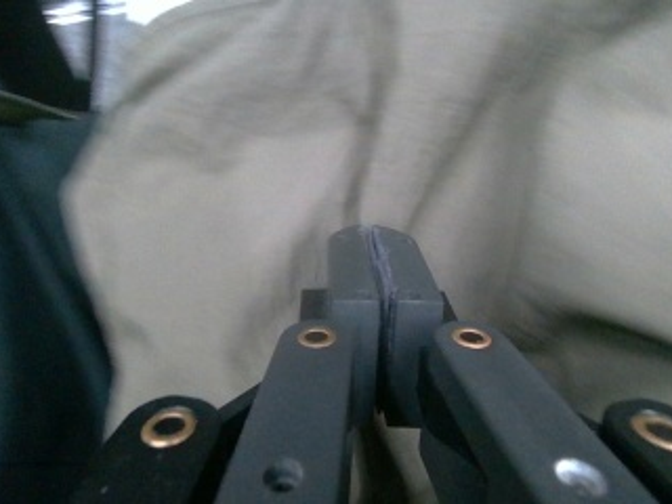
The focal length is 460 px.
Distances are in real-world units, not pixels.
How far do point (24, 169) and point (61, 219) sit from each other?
0.04 metres

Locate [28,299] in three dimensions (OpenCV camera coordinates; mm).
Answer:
(-135, 21, 198)

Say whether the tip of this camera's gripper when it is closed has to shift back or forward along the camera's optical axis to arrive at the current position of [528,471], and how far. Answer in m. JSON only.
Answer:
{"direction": "back", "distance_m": 0.064}

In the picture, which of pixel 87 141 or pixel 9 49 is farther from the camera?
pixel 9 49

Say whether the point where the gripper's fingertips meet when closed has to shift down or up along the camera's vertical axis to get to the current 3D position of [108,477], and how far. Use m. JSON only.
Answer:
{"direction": "down", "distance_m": 0.019}

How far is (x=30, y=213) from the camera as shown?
0.22 meters

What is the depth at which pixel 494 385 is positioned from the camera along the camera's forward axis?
2.48 inches

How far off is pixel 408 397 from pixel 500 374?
0.080 ft

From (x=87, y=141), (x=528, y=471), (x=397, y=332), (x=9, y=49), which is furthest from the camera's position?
(x=9, y=49)

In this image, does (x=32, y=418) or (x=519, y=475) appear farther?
(x=32, y=418)

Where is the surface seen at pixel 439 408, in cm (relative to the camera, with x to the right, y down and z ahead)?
(1.6, 2.4, 7.0)

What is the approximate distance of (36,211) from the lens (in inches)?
8.70

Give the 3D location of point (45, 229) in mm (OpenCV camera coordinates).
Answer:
(-141, -11, 218)

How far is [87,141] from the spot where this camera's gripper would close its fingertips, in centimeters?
19.7

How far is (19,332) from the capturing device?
0.19m

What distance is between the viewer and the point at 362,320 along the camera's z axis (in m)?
0.08

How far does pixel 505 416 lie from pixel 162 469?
0.04m

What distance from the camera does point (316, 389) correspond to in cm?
6.3

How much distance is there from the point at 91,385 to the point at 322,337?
171mm

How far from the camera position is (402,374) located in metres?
0.09

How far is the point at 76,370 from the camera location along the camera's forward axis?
0.20m

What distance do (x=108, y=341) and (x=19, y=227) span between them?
0.07 meters

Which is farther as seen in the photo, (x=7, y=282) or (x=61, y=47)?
(x=61, y=47)

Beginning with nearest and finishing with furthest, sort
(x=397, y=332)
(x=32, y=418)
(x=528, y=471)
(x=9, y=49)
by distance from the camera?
1. (x=528, y=471)
2. (x=397, y=332)
3. (x=32, y=418)
4. (x=9, y=49)

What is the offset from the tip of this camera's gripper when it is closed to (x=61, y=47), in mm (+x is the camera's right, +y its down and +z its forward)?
(-212, -159, 222)

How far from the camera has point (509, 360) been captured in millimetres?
69

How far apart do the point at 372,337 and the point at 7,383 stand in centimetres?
16.8
